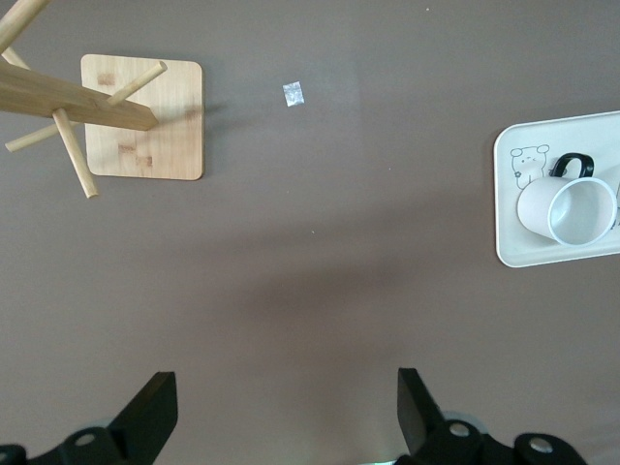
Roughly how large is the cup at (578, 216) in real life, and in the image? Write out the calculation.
Actual span ≈ 10.9 cm
Edges: (545, 177), (598, 239)
Apparent span = sqrt((598 - 545)^2 + (239 - 177)^2) = 82 px
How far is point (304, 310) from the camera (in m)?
0.60
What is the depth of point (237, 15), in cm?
50.0
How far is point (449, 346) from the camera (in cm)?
62.1
